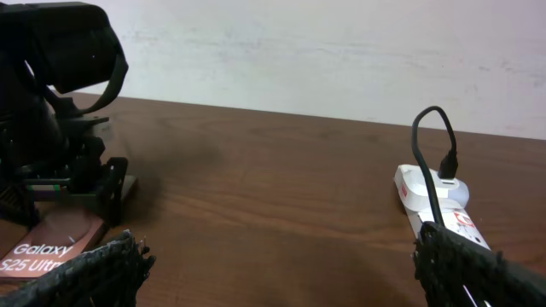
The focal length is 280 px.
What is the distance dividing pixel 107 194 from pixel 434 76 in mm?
548

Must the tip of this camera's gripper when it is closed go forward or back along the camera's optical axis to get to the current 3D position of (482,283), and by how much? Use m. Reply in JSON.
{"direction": "back", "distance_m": 0.029}

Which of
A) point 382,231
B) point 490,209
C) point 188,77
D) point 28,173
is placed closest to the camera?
point 28,173

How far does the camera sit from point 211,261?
0.282 m

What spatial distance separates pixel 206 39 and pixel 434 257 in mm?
560

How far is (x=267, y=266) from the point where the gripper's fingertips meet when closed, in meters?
0.200

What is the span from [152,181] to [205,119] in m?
0.208

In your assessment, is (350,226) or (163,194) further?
(163,194)

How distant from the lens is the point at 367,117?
0.569 meters

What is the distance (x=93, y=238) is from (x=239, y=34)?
1.374 feet

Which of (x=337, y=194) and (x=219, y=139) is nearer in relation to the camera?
(x=337, y=194)

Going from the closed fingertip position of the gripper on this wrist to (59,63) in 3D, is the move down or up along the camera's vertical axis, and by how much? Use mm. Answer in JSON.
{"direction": "up", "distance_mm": 105}

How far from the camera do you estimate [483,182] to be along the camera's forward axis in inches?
15.96

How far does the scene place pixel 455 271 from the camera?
0.249ft

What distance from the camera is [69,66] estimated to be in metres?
0.224

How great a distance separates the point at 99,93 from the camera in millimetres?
664

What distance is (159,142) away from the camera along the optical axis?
0.485 m

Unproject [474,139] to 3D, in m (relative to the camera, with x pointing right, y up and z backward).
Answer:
(0.389, 0.024, -0.522)

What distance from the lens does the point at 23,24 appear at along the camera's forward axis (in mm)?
201

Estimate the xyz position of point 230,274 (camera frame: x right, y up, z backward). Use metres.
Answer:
(-0.039, -0.120, -0.270)

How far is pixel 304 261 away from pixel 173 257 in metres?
0.135

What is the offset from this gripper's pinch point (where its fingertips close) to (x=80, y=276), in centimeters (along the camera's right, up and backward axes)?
(-4.7, 0.4, 2.6)

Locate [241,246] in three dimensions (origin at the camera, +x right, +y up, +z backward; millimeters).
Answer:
(-32, -102, -298)

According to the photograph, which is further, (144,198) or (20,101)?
(144,198)

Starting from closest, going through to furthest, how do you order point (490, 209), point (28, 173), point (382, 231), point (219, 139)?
point (28, 173) → point (382, 231) → point (490, 209) → point (219, 139)

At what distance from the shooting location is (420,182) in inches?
12.69

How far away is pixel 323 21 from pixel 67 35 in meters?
0.400
